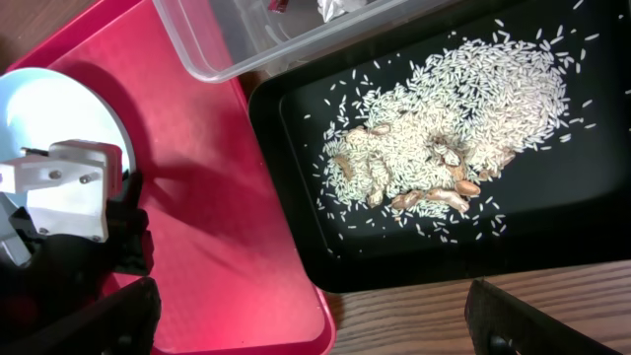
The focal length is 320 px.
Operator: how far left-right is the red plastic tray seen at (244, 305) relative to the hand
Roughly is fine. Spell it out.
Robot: Seventy-nine millimetres left.
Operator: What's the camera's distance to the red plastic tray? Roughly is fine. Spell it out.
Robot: Three hundred sixty-one millimetres.
